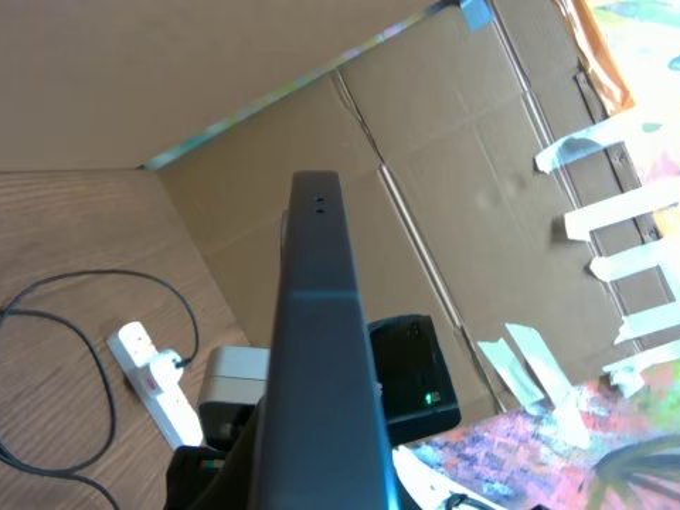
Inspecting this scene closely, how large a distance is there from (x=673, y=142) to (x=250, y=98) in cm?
79.5

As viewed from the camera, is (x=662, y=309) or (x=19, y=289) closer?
(x=19, y=289)

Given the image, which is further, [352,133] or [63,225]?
[352,133]

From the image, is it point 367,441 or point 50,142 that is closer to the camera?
point 367,441

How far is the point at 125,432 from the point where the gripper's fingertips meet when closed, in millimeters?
590

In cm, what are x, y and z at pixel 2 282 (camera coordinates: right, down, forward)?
(-39.0, 3.2, 50.7)

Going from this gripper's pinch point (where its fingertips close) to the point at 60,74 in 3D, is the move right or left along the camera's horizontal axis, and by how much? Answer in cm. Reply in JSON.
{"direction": "left", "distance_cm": 27.4}

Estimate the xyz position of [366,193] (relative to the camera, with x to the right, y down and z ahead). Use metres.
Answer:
(0.052, -0.126, 0.948)

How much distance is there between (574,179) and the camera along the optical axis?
0.910m

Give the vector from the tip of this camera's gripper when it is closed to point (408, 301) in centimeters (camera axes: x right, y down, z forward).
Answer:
(15.0, 6.4, 89.1)

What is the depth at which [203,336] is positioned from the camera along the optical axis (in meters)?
0.866

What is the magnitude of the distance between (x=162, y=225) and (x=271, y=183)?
0.781ft

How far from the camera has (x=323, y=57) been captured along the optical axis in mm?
824

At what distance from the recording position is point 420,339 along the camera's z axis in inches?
10.29

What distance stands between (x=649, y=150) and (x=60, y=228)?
40.34 inches

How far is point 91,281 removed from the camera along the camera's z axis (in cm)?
64.5

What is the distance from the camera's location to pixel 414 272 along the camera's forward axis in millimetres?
971

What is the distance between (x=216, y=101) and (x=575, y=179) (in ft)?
2.262

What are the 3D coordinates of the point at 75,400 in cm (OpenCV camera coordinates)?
(-31.6, 17.4, 53.2)

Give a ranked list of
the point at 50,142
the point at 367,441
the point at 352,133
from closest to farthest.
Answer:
1. the point at 367,441
2. the point at 50,142
3. the point at 352,133

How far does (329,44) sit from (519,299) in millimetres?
619

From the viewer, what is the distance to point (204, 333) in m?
0.874

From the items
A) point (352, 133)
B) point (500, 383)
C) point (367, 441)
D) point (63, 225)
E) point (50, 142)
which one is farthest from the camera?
point (500, 383)

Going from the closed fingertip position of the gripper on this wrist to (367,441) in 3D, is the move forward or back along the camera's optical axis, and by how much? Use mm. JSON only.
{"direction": "back", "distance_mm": 33}

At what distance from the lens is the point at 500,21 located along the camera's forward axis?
2.841ft

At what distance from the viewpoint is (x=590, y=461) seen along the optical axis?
1021 millimetres

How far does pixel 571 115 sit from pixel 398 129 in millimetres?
323
